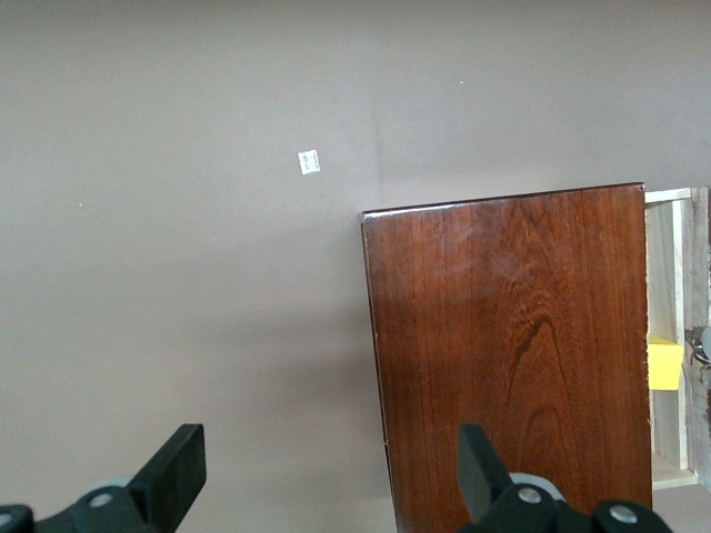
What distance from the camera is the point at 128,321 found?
60.3cm

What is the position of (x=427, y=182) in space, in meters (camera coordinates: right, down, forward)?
(0.093, -0.121, 0.588)

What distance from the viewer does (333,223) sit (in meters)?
0.592

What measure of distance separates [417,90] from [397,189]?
133mm

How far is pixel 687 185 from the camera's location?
59.5cm

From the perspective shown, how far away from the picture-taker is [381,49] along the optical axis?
565mm

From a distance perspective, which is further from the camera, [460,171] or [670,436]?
[460,171]

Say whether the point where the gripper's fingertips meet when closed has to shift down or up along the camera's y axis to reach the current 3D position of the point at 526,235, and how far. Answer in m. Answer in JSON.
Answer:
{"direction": "up", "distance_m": 0.094}

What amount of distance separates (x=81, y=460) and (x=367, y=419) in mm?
423

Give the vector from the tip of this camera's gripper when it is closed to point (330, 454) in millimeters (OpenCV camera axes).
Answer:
(-32, 209, 469)

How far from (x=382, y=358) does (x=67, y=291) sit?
47.5cm

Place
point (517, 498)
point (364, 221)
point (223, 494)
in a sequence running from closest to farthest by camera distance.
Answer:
point (517, 498) → point (364, 221) → point (223, 494)

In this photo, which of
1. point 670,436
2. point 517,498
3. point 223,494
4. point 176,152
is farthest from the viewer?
point 223,494

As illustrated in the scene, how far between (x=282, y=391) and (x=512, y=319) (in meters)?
0.360

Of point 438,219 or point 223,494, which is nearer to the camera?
point 438,219

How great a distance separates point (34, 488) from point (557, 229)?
78.4 cm

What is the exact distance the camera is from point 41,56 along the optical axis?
557 millimetres

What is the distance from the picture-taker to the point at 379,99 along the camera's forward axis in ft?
1.880

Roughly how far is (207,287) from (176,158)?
0.587ft

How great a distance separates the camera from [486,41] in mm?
567

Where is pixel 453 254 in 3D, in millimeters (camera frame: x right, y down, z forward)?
(85, -15, 388)

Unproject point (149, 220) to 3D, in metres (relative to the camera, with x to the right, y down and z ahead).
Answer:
(-0.287, -0.070, 0.586)

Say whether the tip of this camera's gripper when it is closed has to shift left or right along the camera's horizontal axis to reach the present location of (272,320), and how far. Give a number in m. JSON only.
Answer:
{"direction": "left", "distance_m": 0.111}

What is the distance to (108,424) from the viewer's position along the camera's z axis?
620 millimetres

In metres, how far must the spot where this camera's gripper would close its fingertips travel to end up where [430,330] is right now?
0.244

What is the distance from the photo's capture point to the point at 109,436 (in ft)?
2.042

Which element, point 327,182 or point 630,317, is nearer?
point 630,317
